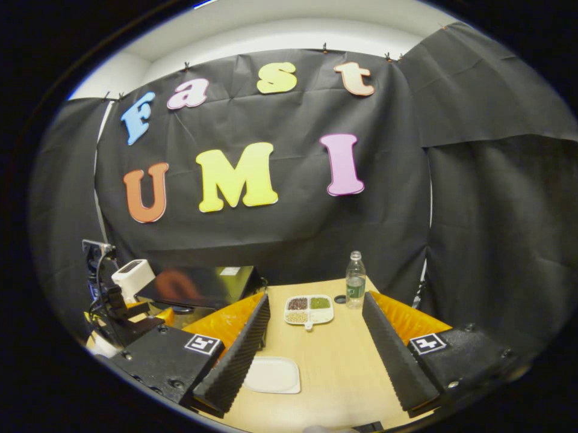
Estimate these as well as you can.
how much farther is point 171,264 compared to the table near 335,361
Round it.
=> around 45 centimeters
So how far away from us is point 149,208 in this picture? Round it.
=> around 76 centimeters
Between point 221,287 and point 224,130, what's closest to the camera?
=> point 221,287
